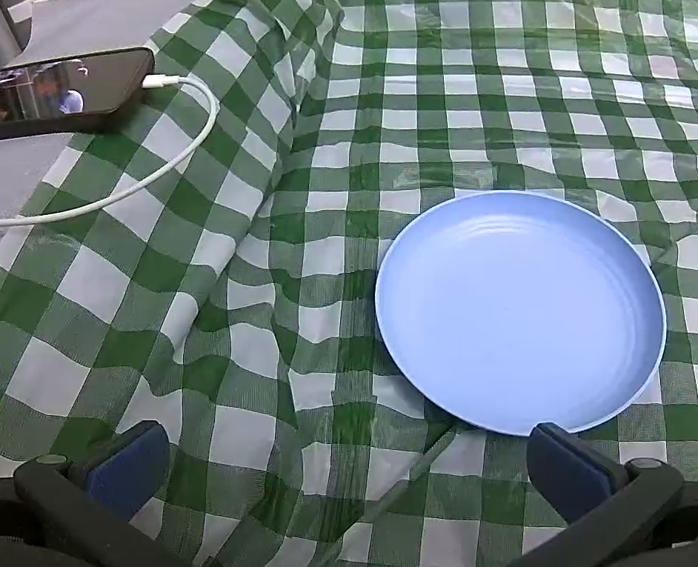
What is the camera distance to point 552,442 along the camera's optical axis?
12.3 cm

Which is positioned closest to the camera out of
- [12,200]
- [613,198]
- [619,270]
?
[12,200]

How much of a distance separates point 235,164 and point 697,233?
1.204ft

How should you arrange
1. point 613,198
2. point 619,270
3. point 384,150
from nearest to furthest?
point 619,270
point 613,198
point 384,150

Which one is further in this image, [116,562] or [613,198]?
[613,198]

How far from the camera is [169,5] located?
388 millimetres

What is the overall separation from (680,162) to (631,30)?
0.659 ft

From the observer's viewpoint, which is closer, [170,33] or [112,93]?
[112,93]

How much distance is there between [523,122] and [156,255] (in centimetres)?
35.8

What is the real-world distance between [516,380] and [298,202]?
22.2 centimetres

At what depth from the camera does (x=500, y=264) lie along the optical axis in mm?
386

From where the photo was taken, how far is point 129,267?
277mm

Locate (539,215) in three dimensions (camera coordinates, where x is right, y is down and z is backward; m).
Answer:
(0.145, -0.052, -0.400)

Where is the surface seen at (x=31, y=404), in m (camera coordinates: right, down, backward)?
(-0.138, 0.052, -0.207)

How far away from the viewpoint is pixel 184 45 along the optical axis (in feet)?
1.206

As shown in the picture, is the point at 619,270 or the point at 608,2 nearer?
the point at 619,270

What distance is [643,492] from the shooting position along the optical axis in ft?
0.265

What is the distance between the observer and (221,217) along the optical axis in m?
0.340

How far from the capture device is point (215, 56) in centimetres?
38.4

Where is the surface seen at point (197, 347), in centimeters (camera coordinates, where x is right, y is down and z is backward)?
(-8.1, 3.4, -28.7)

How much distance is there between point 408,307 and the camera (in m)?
0.364

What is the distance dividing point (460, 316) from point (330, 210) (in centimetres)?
13.8

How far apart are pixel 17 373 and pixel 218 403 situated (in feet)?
0.336
